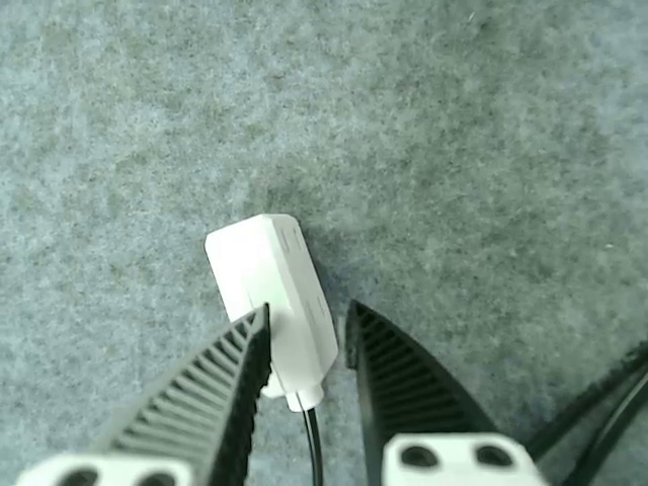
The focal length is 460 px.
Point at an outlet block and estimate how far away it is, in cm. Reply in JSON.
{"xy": [271, 289], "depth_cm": 12.7}
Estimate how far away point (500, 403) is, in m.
0.145
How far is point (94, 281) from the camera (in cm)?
15.5
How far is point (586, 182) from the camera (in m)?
0.145
